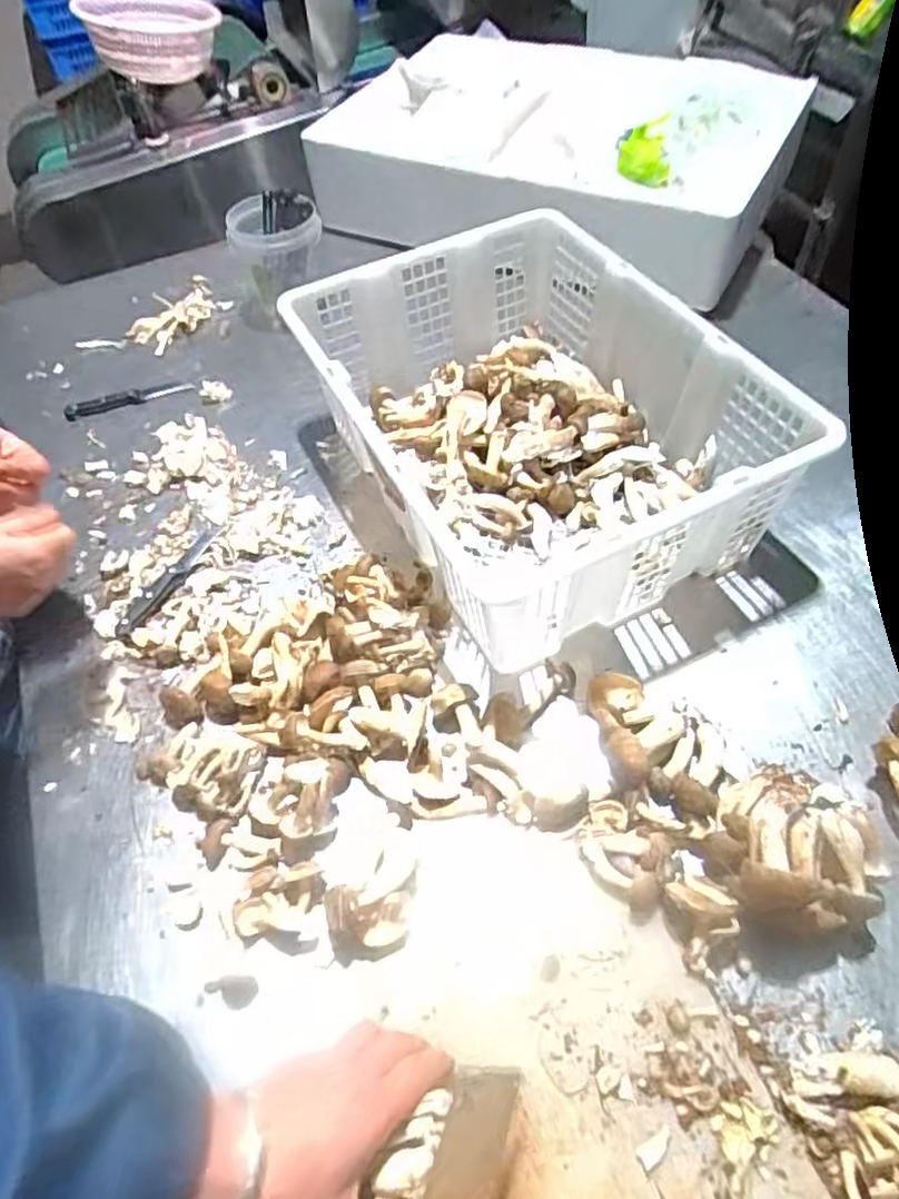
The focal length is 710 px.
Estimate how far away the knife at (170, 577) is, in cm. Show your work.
Opposite edges: (116, 633), (222, 530)
True span across the line of sight ≈ 15.2 cm
Span in pixels = √((222 - 116)² + (633 - 530)²) = 148 px
Distance = focal length · true span / span in pixels = 710 · 15.2 / 148 = 72.9 cm
